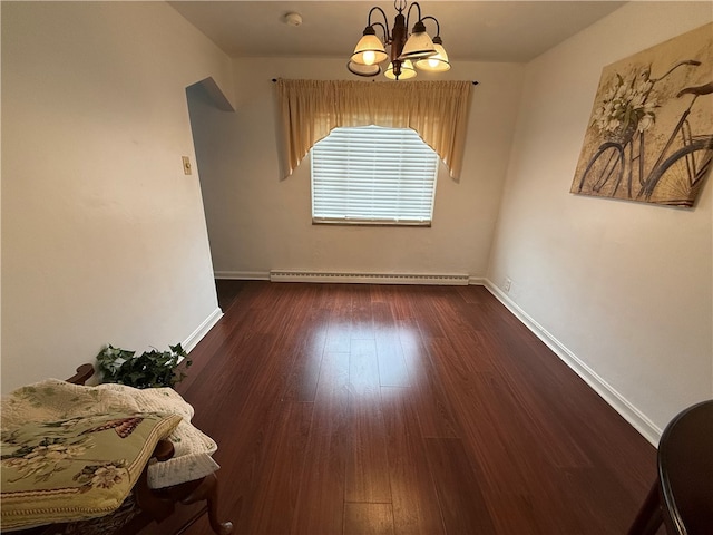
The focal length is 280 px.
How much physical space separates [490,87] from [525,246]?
1639 millimetres

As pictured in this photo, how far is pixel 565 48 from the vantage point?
87.0 inches

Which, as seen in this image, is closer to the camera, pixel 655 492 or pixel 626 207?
pixel 655 492

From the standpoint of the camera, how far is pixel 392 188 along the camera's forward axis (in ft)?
10.4

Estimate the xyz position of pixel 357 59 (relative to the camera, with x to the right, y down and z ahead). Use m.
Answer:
(0.00, -1.07, 1.42)

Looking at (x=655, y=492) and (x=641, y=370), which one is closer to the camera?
(x=655, y=492)

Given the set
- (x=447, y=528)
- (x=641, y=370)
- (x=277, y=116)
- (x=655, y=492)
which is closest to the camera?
(x=655, y=492)

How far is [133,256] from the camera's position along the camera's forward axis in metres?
1.58

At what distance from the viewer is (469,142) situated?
296 cm

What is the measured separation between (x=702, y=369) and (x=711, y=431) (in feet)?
3.11

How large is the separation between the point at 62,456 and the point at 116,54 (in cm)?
183

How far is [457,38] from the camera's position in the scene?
2244 mm

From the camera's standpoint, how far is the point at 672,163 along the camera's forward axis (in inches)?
55.9

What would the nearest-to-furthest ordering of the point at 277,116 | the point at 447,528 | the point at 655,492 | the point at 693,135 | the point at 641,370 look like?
the point at 655,492, the point at 447,528, the point at 693,135, the point at 641,370, the point at 277,116

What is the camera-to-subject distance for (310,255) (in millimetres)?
3375

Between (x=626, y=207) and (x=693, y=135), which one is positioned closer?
(x=693, y=135)

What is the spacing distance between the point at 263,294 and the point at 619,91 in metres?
3.33

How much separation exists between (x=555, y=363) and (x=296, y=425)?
1.93 metres

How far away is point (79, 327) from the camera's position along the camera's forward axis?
4.16 feet

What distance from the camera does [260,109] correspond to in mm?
2850

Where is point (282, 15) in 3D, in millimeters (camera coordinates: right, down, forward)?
(-519, -1766, 1938)

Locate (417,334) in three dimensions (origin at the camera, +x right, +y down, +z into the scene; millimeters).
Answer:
(530, 588, 2416)

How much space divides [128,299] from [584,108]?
10.7ft
